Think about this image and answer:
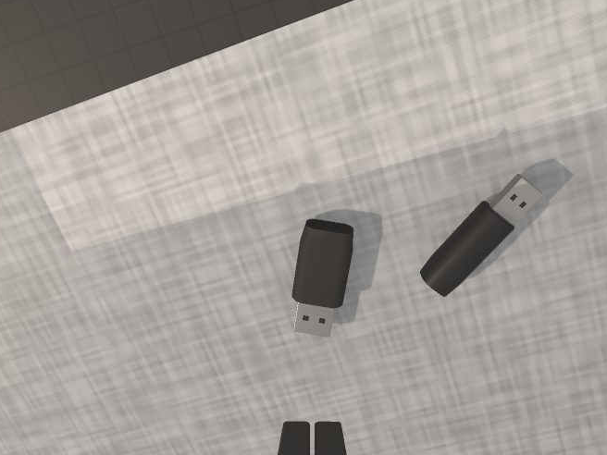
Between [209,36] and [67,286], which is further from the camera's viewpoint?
[67,286]

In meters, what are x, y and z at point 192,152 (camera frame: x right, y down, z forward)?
(-0.034, -0.023, 0.169)

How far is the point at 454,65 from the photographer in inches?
6.10

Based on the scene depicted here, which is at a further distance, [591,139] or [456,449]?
[456,449]

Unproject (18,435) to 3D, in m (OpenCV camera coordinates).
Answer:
(-0.109, 0.079, 0.213)

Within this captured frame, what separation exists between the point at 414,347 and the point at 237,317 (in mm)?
60

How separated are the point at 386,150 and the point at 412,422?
0.323ft

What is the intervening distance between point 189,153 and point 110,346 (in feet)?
0.25

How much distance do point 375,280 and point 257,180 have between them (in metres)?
0.05

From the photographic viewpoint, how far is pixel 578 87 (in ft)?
0.51

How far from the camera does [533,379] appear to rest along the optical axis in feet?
0.62

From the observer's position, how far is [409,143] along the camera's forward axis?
0.536 ft

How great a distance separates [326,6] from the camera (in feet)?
0.50

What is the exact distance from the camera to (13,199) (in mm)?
179

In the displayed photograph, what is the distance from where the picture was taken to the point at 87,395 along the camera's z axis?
0.20 meters

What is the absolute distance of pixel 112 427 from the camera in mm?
209

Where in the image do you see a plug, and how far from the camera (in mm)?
(321, 275), 169 mm
